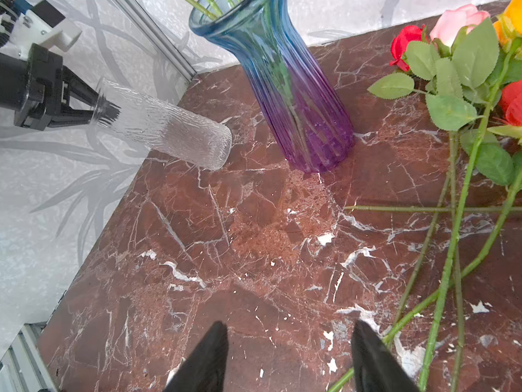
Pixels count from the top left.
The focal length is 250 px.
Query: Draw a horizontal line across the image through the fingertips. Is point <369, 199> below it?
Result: No.
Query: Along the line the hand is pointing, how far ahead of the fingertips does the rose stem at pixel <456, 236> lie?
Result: About 113 millimeters along the axis.
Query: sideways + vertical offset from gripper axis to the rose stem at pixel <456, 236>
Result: The sideways and vertical offset from the gripper's axis to the rose stem at pixel <456, 236> is 150 millimeters to the right and 43 millimeters down.
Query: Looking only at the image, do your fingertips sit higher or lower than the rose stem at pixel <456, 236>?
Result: The fingertips are lower in the image.
